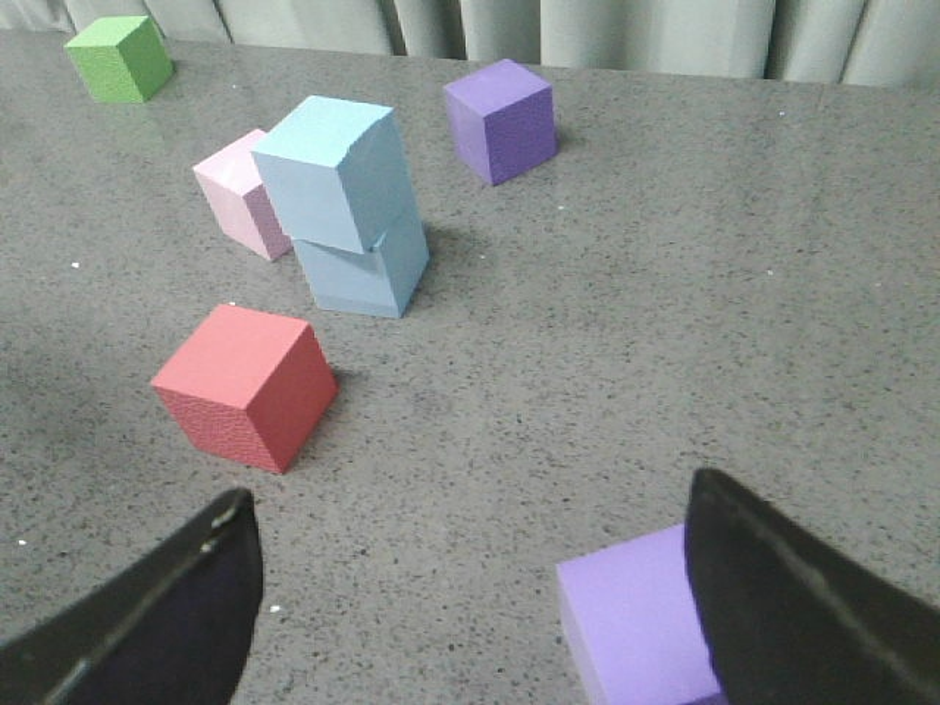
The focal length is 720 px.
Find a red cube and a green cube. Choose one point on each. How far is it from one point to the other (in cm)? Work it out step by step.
Red cube: pixel (250, 385), depth ≈ 36.3 cm
Green cube: pixel (122, 62), depth ≈ 69.7 cm
Difference across the image ≈ 36.0 cm
Depth difference = 69.7 − 36.3 = 33.4 cm
Straight-line distance = √(difference across the image² + depth difference²) = √(36.0² + 33.4²) = 49.1 cm
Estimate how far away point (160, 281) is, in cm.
52.8
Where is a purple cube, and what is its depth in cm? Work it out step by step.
Location: (501, 113)
Edges: (481, 69), (526, 169)
Span in the image = √((526 − 481)² + (169 − 69)²) = 110 px
Actual span ≈ 8.2 cm
Depth = focal length × actual span ÷ span in the image = 720 × 8.2 ÷ 110 = 53.7 cm
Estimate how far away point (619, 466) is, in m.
0.37
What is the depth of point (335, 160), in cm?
37.8
